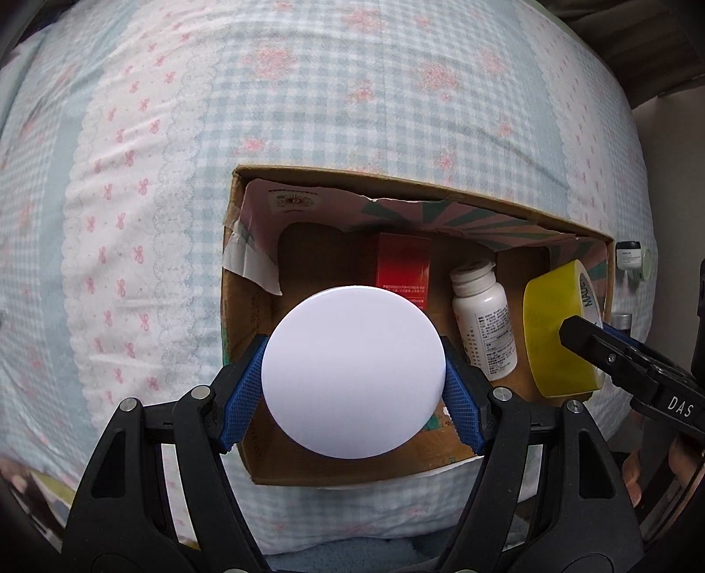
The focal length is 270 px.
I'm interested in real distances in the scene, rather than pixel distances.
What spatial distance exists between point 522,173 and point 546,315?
172 mm

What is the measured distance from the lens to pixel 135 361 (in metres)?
0.186

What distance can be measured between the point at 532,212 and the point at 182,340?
284 mm

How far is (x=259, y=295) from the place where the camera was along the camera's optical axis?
0.519 feet

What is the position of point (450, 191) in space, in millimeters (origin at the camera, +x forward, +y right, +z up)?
(128, 50, 40)

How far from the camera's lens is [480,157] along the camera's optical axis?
237 mm

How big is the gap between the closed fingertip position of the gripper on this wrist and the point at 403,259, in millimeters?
79

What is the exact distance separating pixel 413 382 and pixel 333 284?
0.131 m

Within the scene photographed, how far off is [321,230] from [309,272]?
0.111 ft

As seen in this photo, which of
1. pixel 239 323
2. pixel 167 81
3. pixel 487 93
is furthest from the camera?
pixel 487 93

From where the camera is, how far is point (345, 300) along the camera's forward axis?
8.9 cm

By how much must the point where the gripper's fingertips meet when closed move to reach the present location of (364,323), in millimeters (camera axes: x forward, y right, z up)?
(-42, 4, 17)

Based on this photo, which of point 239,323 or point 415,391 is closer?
point 415,391

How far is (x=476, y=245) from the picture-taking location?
9.24 inches

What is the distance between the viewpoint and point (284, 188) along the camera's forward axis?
0.131 metres

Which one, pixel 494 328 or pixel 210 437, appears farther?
pixel 494 328

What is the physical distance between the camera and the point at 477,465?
0.838 ft

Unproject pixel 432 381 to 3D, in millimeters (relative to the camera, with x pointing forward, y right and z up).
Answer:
(90, 29, -40)

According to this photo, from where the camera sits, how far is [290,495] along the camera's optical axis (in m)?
0.213

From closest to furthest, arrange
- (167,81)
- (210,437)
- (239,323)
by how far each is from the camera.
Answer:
1. (210,437)
2. (239,323)
3. (167,81)

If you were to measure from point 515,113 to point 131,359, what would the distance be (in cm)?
49.5

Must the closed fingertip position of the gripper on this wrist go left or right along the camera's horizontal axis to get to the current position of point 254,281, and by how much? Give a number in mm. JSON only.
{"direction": "left", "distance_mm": 51}

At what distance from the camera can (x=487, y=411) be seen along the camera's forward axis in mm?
67

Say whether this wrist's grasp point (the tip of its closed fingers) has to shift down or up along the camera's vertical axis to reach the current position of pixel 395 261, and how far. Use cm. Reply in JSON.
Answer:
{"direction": "up", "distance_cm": 4.1}

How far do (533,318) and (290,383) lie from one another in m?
0.185

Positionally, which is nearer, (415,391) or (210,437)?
(210,437)

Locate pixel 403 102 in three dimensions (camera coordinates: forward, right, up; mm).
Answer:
(219, 49, 158)
